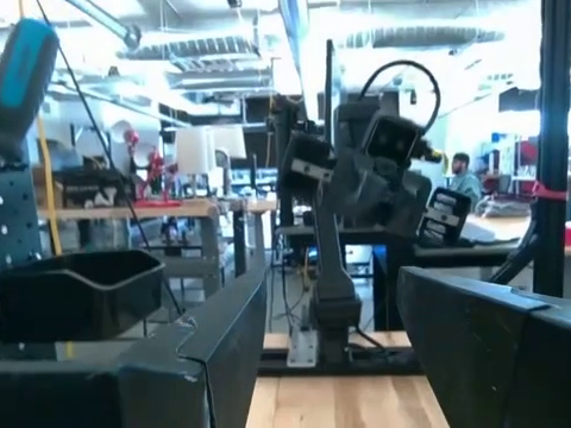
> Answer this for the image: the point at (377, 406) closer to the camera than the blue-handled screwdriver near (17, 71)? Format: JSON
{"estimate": false}
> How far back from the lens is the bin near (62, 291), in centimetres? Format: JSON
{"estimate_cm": 27.9}
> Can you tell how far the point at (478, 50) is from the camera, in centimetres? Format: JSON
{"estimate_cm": 442.6}
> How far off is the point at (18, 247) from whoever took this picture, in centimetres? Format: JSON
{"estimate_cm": 35.0}
